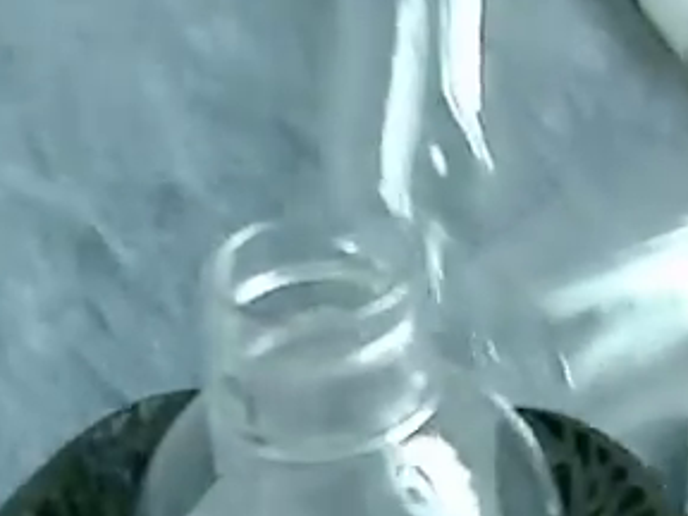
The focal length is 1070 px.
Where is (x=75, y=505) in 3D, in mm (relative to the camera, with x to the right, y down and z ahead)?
(-25, 23, 103)

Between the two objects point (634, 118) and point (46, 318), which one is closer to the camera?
point (46, 318)

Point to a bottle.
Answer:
(309, 323)

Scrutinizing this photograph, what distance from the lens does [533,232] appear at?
0.770 feet

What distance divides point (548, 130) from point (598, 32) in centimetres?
3.2

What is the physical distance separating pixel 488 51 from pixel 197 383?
104 millimetres

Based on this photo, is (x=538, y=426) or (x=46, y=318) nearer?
(x=538, y=426)

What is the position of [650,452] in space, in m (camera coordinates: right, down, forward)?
(0.062, 0.039, 0.217)

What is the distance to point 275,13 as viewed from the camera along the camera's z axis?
0.250 m

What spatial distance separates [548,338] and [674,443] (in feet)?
0.108

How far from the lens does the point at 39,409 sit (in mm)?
208

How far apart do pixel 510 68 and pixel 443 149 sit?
2.9 centimetres

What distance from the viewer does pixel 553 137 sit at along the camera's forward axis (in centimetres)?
24.5

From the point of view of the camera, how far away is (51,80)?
23.6 cm

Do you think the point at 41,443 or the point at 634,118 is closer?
the point at 41,443

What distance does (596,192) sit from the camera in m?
0.241

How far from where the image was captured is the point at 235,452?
11.3cm

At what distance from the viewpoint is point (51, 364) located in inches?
8.34
